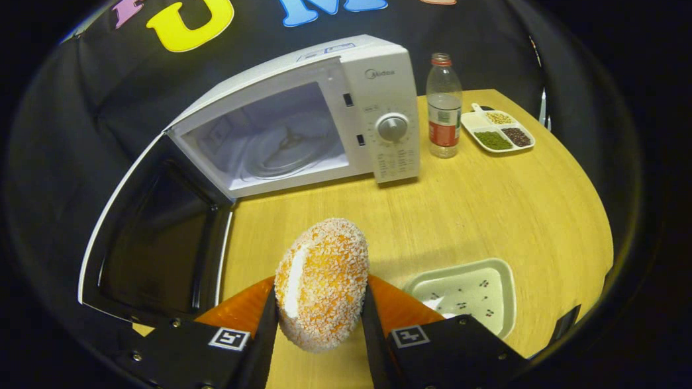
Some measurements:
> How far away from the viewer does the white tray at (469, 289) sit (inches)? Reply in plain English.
The distance between the lens and the white tray at (469, 289) is 8.5 in.
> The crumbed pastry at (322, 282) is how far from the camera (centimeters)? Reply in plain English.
From where the picture was taken, the crumbed pastry at (322, 282) is about 10.9 cm away.
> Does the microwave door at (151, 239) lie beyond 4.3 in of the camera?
yes
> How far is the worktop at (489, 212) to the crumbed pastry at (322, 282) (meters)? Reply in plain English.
Between the worktop at (489, 212) and the crumbed pastry at (322, 282), the distance is 0.297 m.
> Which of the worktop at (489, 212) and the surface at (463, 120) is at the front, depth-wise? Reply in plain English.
Of the surface at (463, 120) and the worktop at (489, 212), the one nearer the lens is the worktop at (489, 212).
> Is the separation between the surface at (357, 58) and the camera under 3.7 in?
no
